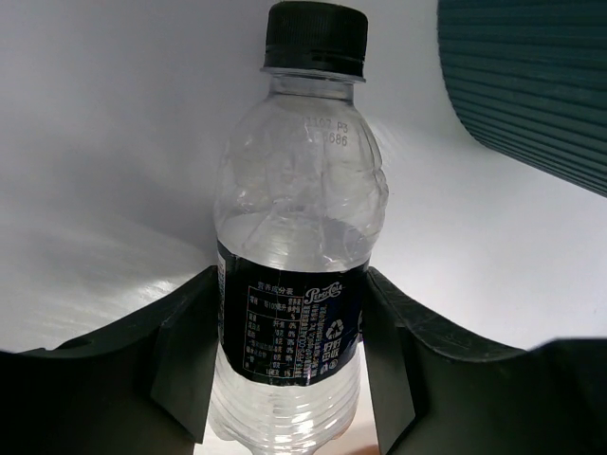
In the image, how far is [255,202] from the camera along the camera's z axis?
10.2cm

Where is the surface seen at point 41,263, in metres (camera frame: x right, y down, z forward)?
(-0.089, 0.010, 0.123)

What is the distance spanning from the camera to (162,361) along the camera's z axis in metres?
0.081

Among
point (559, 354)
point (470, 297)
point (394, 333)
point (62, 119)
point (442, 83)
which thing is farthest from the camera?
point (470, 297)

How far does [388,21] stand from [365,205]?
3.24 inches

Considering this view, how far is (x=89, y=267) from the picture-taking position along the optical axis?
0.131 metres

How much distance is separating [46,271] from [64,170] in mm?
37

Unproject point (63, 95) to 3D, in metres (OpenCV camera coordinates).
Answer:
(-0.071, -0.040, 0.107)

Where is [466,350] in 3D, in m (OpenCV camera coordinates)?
(0.028, 0.021, 0.065)

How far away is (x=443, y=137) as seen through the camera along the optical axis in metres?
0.182

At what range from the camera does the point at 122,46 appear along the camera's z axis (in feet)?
0.354

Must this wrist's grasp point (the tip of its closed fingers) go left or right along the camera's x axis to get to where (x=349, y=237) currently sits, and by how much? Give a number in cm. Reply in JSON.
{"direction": "right", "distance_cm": 1.8}

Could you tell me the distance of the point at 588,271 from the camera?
33.5 centimetres

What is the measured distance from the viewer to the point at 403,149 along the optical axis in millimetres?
173

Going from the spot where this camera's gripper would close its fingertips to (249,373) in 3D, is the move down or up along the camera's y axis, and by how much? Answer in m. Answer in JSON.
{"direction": "down", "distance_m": 0.027}

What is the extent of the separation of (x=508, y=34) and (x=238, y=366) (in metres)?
0.142

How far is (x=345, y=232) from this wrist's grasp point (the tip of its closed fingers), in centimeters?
5.0

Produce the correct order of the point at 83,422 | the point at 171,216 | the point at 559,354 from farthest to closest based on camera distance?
1. the point at 171,216
2. the point at 83,422
3. the point at 559,354

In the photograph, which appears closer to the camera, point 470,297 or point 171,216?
point 171,216

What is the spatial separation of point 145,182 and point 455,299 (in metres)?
0.208

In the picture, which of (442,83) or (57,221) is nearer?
(57,221)

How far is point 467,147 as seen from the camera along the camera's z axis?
0.192 meters

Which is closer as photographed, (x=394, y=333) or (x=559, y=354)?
(x=559, y=354)

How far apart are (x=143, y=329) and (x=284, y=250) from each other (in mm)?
39

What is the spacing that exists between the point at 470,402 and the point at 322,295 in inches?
2.22

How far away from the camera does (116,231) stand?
13.0 centimetres

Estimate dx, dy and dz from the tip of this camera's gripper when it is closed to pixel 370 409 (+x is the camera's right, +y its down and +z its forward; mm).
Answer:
(51, 109, 111)
